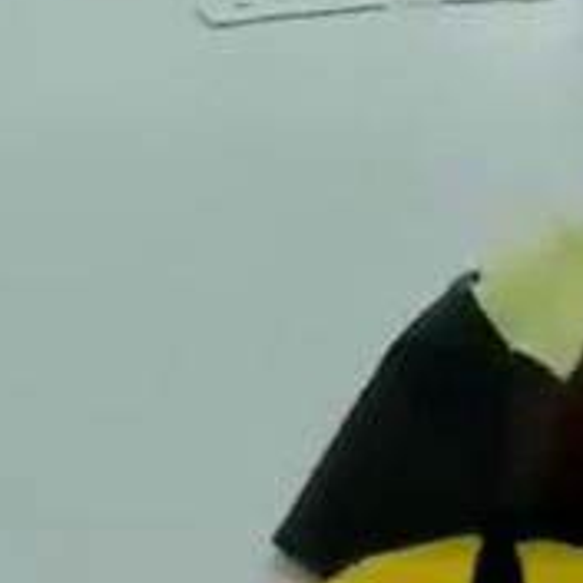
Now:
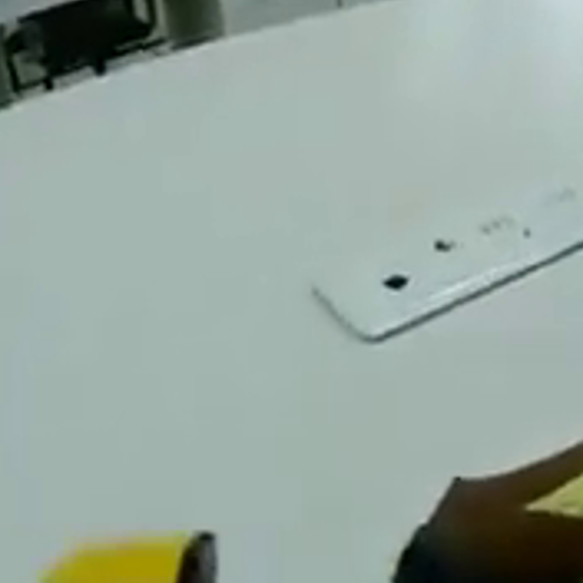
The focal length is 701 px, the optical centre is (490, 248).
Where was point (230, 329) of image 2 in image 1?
[139, 18]
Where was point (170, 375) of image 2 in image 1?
[96, 32]
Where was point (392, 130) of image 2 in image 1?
out of view
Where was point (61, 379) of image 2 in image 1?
[28, 32]
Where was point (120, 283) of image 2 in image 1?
out of view
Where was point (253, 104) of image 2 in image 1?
out of view
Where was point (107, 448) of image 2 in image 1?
[49, 54]
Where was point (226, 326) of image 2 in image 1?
[138, 16]
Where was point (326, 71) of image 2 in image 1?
out of view
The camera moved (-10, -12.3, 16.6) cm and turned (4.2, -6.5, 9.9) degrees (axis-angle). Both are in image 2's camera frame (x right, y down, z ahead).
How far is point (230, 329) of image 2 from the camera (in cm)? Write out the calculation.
Same point in image 1: (139, 18)
Lens distortion: too large to triangulate
Depth by eye ≈ 29.1 cm
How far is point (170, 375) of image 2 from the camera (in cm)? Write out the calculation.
Same point in image 1: (96, 32)
Lens distortion: too large to triangulate
Depth by eye ≈ 26.5 cm
